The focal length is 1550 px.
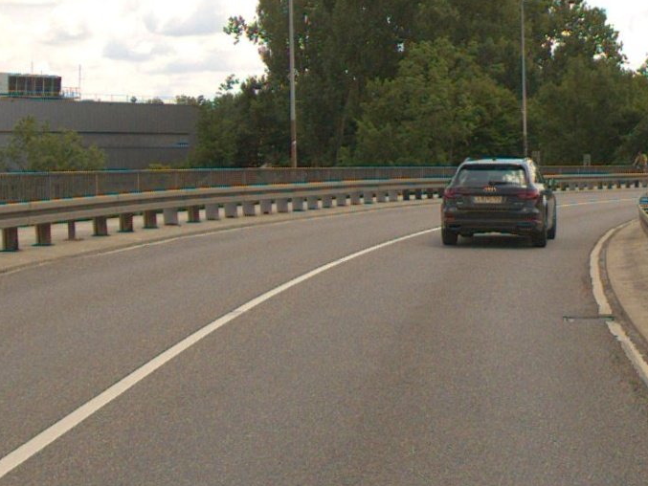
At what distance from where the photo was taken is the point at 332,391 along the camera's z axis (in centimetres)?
1011

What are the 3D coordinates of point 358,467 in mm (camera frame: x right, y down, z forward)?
(174, 1051, 7678)

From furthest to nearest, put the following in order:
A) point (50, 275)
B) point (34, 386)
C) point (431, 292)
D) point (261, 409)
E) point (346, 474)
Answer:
1. point (50, 275)
2. point (431, 292)
3. point (34, 386)
4. point (261, 409)
5. point (346, 474)

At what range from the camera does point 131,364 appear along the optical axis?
11.3m

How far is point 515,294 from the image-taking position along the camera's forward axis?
1763cm

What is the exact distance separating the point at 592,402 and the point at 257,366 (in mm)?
2532

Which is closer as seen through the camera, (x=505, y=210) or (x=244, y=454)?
(x=244, y=454)

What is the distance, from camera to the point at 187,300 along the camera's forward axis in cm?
1619

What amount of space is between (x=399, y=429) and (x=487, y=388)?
1.69 m

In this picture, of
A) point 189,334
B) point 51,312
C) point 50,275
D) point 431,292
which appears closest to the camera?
point 189,334

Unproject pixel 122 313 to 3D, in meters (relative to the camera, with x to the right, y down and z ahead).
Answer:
(-1.92, 0.63, 14.95)

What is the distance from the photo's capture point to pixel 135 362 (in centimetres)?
1156

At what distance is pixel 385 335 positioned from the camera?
43.7 feet

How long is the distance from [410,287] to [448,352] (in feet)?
19.5

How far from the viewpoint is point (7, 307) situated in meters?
15.4

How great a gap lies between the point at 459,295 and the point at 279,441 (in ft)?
29.2

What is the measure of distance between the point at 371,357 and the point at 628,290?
5.96 meters

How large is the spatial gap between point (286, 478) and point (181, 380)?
3217 mm

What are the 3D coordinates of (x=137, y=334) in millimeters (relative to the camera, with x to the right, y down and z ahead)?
(-1568, 732, 13196)

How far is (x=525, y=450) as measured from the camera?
8379mm

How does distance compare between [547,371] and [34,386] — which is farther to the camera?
[547,371]

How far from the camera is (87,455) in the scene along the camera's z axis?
310 inches

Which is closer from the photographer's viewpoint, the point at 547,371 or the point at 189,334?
the point at 547,371
